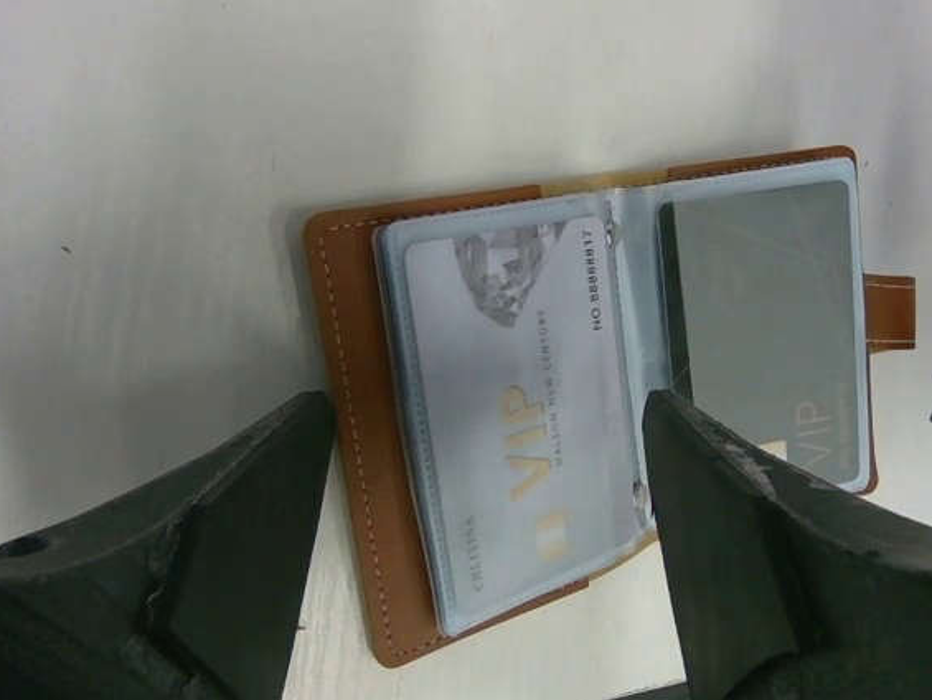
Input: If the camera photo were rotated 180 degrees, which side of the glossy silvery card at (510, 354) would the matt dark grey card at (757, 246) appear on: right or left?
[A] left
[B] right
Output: A
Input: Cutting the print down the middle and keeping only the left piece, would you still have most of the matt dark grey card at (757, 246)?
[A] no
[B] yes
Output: A
